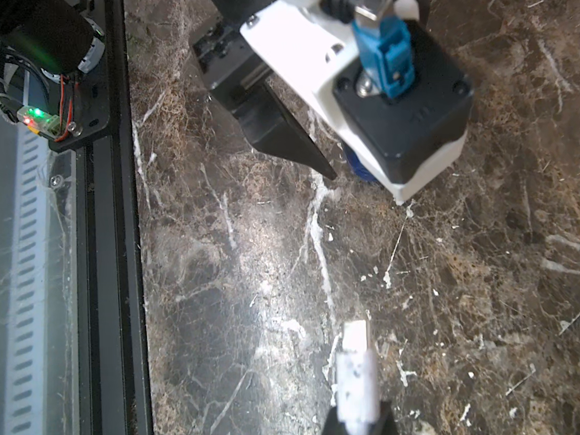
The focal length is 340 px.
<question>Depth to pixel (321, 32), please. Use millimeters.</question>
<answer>About 114 mm.</answer>
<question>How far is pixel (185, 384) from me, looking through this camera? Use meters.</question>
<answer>The depth is 0.271 m.</answer>
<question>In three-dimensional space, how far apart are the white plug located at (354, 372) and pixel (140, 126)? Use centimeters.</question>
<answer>The distance is about 34.4 cm.</answer>
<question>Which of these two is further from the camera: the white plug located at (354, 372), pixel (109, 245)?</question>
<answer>Pixel (109, 245) is the farther one.</answer>
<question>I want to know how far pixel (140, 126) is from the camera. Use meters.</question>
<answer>The camera is 0.366 m from pixel (140, 126).</answer>
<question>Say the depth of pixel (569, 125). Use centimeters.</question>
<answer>It's 20.9 cm away.</answer>
